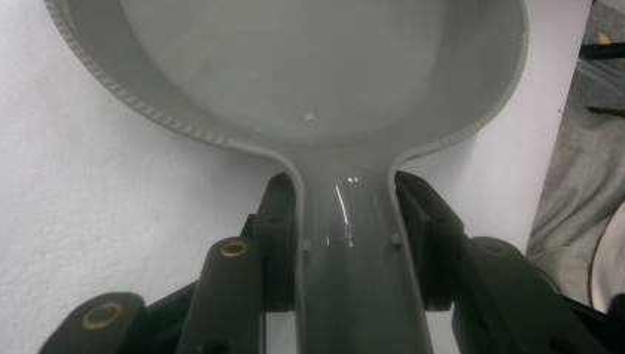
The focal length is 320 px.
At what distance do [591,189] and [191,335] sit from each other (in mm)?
384

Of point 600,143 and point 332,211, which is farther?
point 600,143

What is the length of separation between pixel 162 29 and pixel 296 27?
52 millimetres

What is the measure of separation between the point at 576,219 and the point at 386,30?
284 millimetres

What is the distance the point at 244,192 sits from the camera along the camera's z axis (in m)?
0.124

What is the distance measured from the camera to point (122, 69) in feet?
0.304

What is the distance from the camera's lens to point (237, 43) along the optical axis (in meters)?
0.124

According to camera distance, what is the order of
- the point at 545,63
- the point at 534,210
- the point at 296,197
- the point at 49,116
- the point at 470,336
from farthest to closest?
1. the point at 545,63
2. the point at 534,210
3. the point at 49,116
4. the point at 296,197
5. the point at 470,336

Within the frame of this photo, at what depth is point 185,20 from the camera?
0.124 m

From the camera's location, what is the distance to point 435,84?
0.138 m

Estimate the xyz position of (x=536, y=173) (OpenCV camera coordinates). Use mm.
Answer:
(109, -2, 155)

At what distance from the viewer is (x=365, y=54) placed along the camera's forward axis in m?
0.139

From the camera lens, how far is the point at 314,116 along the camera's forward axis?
11.9cm

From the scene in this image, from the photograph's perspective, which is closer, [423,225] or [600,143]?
[423,225]

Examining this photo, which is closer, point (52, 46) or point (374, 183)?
point (374, 183)

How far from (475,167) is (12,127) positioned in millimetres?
186

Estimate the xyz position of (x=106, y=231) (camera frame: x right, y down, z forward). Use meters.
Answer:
(-0.071, 0.019, 0.111)

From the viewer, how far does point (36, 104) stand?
11.9 cm

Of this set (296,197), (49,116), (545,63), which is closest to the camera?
(296,197)

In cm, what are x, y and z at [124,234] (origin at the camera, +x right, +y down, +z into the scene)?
(-6.5, 2.0, 11.2)

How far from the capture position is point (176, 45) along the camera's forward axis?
0.117 metres

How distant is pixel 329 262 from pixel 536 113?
153 mm

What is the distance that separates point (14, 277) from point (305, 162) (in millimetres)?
100
